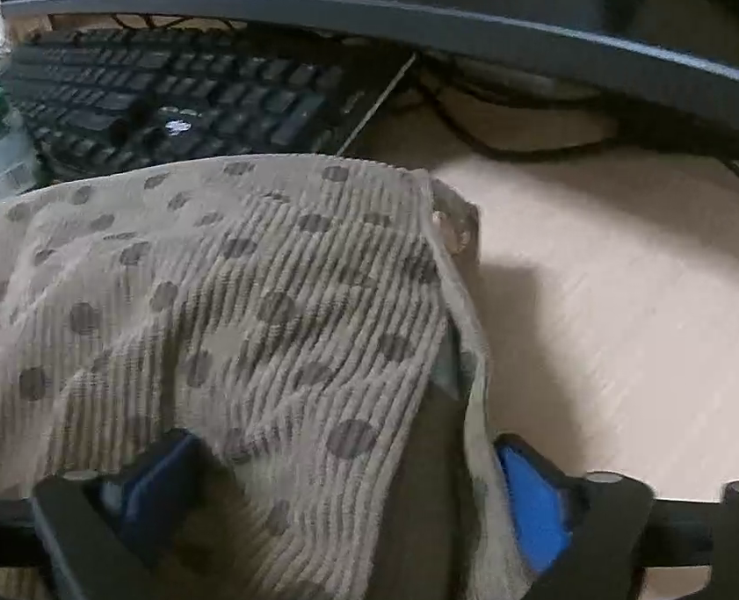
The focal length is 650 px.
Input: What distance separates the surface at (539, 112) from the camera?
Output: about 357 mm
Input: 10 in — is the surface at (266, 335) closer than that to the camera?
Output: yes
